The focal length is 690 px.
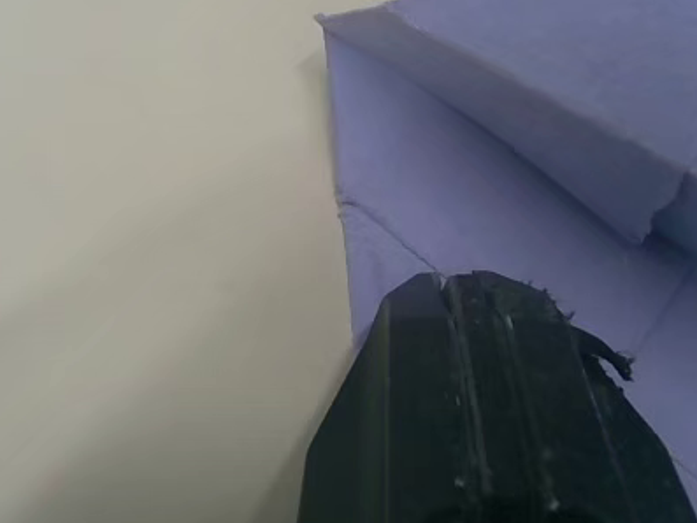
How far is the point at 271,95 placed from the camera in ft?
0.40

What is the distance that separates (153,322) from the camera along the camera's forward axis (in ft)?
0.34

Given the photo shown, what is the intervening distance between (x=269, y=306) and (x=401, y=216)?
0.079 feet

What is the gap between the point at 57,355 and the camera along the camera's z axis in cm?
10.1

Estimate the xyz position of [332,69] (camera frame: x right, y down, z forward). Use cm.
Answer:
(-0.3, -3.3, 11.9)

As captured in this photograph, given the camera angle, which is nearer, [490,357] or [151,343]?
[490,357]

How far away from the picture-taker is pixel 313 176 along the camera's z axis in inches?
4.45

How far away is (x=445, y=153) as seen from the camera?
0.11 m

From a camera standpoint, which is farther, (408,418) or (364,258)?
(364,258)

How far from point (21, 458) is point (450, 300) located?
61 millimetres

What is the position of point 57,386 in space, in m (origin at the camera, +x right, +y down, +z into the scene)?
(-0.040, 0.017, 0.098)

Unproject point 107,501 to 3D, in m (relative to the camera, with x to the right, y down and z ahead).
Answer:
(-0.031, 0.031, 0.092)

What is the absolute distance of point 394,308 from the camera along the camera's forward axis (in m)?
0.08

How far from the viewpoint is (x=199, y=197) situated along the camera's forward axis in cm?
11.4

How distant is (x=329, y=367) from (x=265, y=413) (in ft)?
0.04

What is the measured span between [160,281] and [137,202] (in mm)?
16

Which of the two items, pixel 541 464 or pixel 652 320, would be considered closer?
pixel 541 464

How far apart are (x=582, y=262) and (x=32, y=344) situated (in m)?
0.08

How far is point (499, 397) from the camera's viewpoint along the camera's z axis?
62 mm

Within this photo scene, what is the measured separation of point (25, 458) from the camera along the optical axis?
95 millimetres
